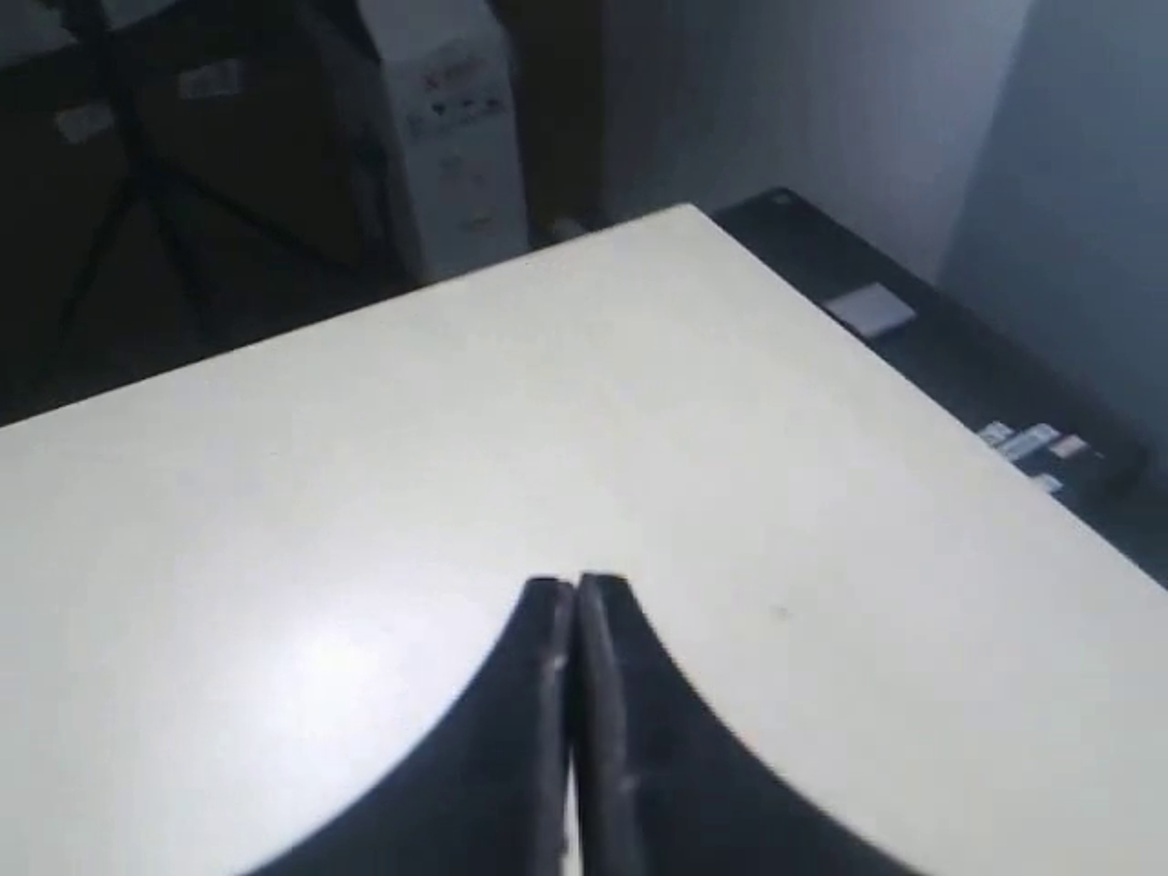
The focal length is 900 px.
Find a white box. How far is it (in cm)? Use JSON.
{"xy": [444, 128], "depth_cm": 148.0}
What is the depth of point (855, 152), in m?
1.140
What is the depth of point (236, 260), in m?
1.794
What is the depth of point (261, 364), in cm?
71.5
